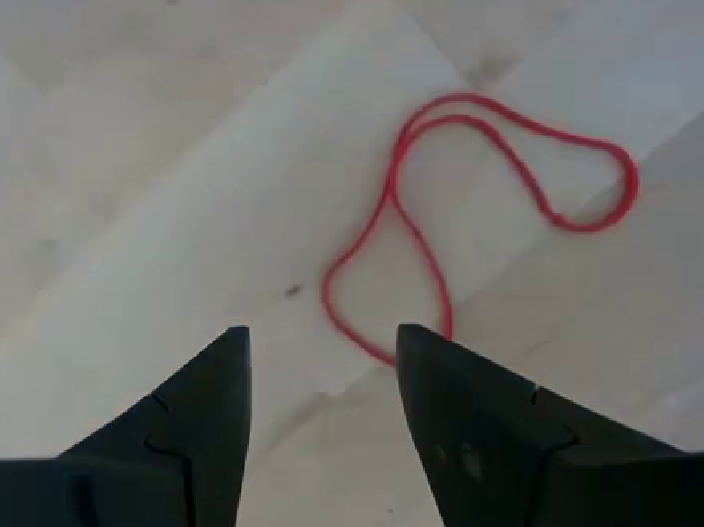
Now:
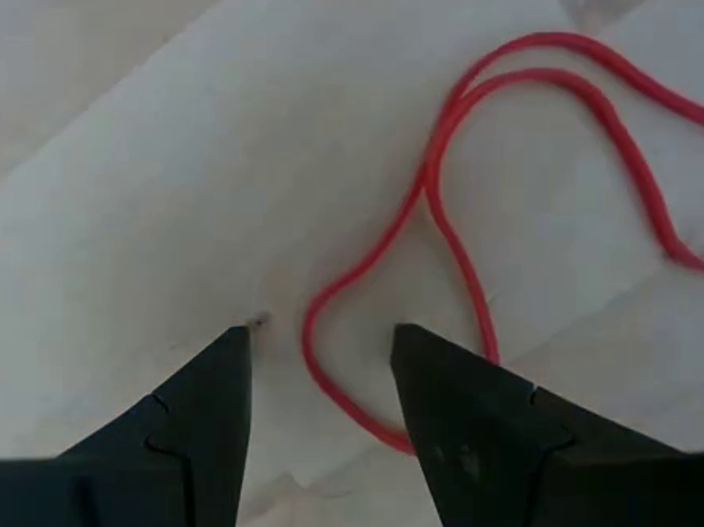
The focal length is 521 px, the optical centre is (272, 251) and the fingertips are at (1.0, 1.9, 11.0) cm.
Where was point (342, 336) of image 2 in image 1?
[348, 294]
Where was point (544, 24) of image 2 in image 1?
[452, 88]
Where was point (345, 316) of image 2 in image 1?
[348, 281]
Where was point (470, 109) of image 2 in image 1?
[412, 143]
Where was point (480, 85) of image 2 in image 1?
[416, 128]
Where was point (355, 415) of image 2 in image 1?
[365, 348]
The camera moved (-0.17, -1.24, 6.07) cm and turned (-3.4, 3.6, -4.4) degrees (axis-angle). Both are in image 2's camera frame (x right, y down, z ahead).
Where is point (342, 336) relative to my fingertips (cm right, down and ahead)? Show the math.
In image 1: (348, 294)
Lens distortion: small
Without the rotation = (348, 294) rotated by (3.4, -3.6, 4.4) degrees = (312, 267)
Disparity in y = 267 − 336 = -69 px
Pixels from centre = 267 − 251 = 16 px
Depth = (focal length × move down − pixels from centre × move ahead) ÷ disparity = (521 × (-1.24) − 16 × 6.07) ÷ (-69) = (-646.04 − 97.12) ÷ (-69) = -743.16 ÷ (-69) = 10.8 cm
Right of the camera = (x − centre x) × depth ÷ focal length = (342 − 272) × 10.8 ÷ 521 = 1.5 cm
Down from the camera = (y − centre y) × depth ÷ focal length = (336 − 251) × 10.8 ÷ 521 = 1.8 cm
Offset = (right, down, depth) − fingertips = (1.5, 1.8, 10.8) − (1.0, 1.9, 11.0) = (0.5, -0.1, -0.2) cm
Between the fingers? yes
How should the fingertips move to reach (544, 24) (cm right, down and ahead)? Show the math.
In image 1: (452, 88)
Lens distortion: small
Without the rotation = (452, 88) rotated by (3.4, -3.6, 4.4) degrees = (432, 70)
Disparity in x = 432 − 544 = -112 px
Pixels from centre = 432 − 272 = 160 px
Depth = (focal length × move right − pixels from centre × move ahead) ÷ disparity = (521 × (-0.17) − 160 × 6.07) ÷ (-112) = (-88.57 − 971.2) ÷ (-112) = -1059.77 ÷ (-112) = 9.5 cm
Right of the camera = (x − centre x) × depth ÷ focal length = (544 − 272) × 9.5 ÷ 521 = 5.0 cm
Down from the camera = (y − centre y) × depth ÷ focal length = (24 − 251) × 9.5 ÷ 521 = -4.1 cm
Offset = (right, down, depth) − fingertips = (5.0, -4.1, 9.5) − (1.0, 1.9, 11.0) = (4.0, -6.0, -1.5) cm
Between the fingers? no
